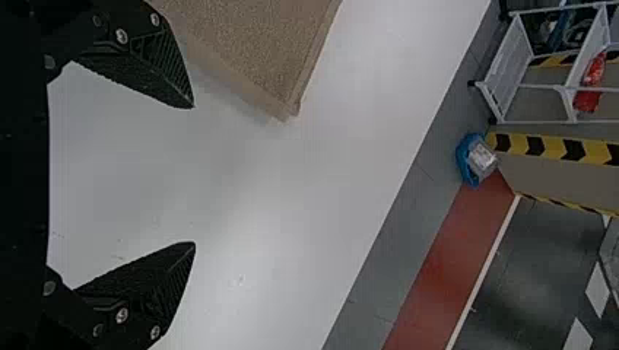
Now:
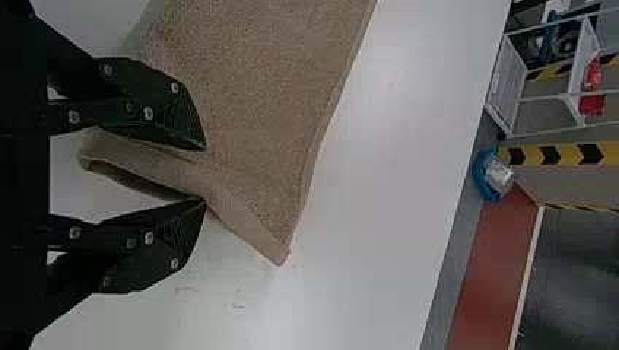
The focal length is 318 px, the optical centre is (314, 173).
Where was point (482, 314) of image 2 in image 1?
[440, 288]
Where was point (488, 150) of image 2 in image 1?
[476, 133]
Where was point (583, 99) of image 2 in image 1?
[579, 94]
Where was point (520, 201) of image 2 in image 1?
[498, 188]
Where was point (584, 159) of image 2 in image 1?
[567, 155]
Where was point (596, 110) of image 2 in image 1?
[589, 107]
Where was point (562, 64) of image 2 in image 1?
[569, 54]
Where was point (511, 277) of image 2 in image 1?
[474, 258]
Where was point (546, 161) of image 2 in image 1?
[530, 151]
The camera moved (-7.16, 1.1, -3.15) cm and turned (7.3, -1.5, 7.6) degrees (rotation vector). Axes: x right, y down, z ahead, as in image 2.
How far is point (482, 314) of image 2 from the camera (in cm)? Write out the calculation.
Same point in image 1: (440, 288)
Lens distortion: small
With the camera's turn undone = (440, 288) rotated by (-7.3, 1.5, -7.6) degrees = (475, 318)
Parallax in x = 475 - 482 = -7 px, too small to triangulate
Depth ~ 208.3 cm
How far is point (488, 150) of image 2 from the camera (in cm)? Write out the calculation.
Same point in image 1: (476, 133)
Lens distortion: small
With the camera's turn undone = (476, 133) rotated by (-7.3, 1.5, -7.6) degrees = (480, 152)
Parallax in x = 480 - 488 = -8 px, too small to triangulate
Depth ~ 198.8 cm
